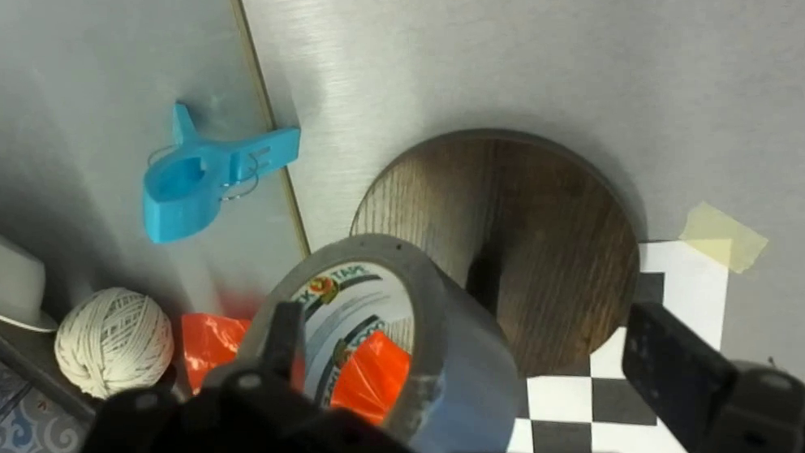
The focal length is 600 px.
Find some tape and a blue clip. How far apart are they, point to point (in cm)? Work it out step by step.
Tape: at (717, 235), depth ≈ 32.3 cm
Blue clip: at (204, 166), depth ≈ 29.7 cm
Offset in the image plane ≈ 27.4 cm
Depth offset = 32.3 - 29.7 = 2.6 cm
Total distance = sqrt(offset in the image plane^2 + depth offset^2) = sqrt(27.4^2 + 2.6^2) = 27.5 cm
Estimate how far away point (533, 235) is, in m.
0.34
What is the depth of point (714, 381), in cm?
12.3
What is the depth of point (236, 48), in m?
0.34
